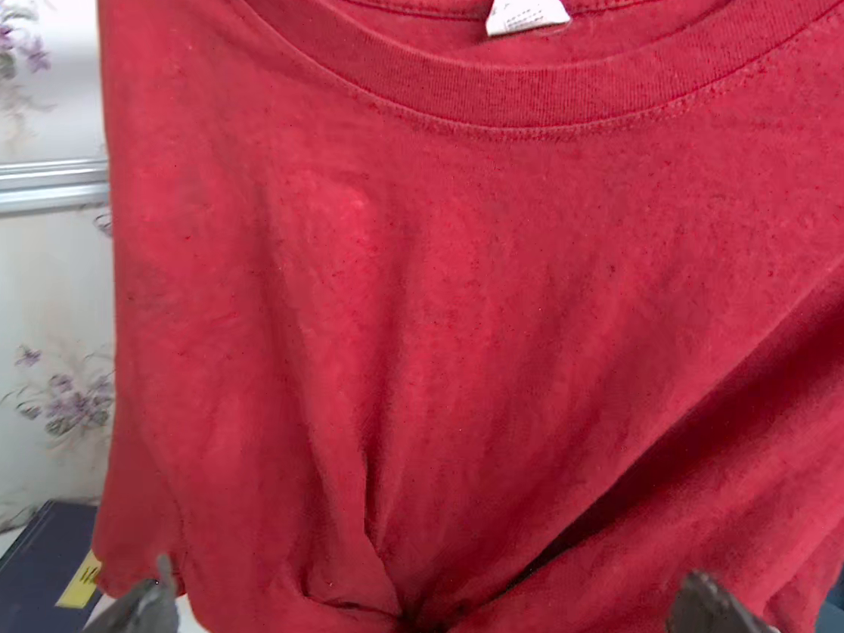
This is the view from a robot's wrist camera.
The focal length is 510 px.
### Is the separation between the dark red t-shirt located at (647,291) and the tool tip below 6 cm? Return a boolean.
false

